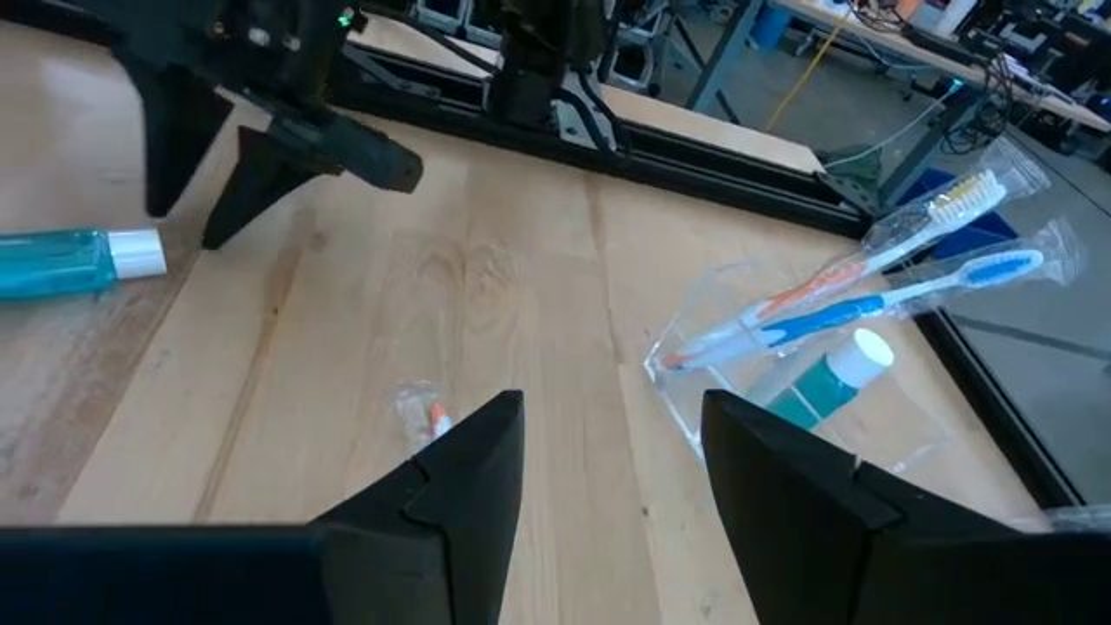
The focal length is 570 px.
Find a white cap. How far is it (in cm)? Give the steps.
Pixel: (132, 243)
Edges: (134, 232), (140, 277)
Size in the image = √((140 − 134)² + (277 − 232)²) = 45 px
True size ≈ 2.1 cm
Depth = focal length × true size / size in the image = 570 × 2.1 / 45 = 26.6 cm
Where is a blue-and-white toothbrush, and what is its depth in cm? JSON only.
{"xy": [997, 268], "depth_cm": 25.7}
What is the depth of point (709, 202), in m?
0.516
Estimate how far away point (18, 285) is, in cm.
23.7
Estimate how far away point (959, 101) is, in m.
2.464
